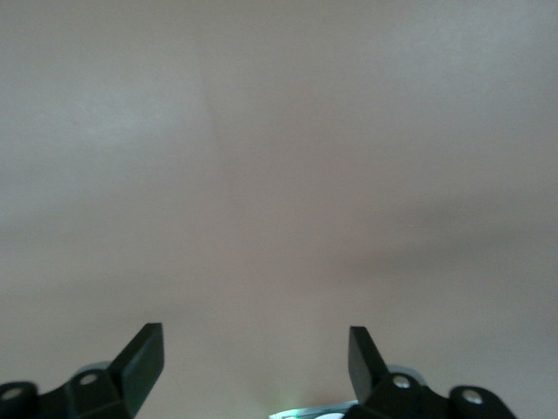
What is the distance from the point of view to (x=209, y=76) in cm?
49.7

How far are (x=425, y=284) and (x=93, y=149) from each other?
575 millimetres

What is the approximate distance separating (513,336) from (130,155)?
0.706 m

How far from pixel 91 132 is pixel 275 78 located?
293mm

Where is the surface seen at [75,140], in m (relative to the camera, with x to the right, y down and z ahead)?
(-0.319, -0.108, 0.519)

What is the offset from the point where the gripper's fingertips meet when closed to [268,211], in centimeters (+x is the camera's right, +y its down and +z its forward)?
(-1.0, -5.8, 37.3)

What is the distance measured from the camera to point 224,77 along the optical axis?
0.497 meters

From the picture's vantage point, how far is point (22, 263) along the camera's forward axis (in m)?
0.558

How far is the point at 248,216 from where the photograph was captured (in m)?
0.539

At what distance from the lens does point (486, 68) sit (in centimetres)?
49.4

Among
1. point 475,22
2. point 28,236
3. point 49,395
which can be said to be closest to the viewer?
point 49,395

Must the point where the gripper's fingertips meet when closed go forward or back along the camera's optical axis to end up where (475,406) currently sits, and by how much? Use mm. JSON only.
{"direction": "back", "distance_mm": 72}

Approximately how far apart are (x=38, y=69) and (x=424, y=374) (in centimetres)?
79.8

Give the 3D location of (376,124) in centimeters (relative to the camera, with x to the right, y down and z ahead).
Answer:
(14.4, -13.1, 51.0)

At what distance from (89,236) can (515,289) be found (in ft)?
2.339

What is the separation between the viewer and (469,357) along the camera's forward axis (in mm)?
585

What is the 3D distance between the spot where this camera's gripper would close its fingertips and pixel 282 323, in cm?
43.3

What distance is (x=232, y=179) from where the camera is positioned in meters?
0.526

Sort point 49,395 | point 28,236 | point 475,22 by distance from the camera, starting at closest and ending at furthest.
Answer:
point 49,395 < point 475,22 < point 28,236

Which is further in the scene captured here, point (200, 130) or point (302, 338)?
point (302, 338)

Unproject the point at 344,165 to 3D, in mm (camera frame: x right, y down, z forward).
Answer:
(98, -70, 523)

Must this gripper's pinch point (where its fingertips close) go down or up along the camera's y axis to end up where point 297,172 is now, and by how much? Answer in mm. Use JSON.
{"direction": "up", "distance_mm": 119}

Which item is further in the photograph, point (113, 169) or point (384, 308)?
point (384, 308)

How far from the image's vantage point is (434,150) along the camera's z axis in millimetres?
517

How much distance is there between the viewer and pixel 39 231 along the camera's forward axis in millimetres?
547

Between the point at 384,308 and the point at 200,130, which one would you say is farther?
the point at 384,308

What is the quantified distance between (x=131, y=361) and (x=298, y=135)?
1.431 ft
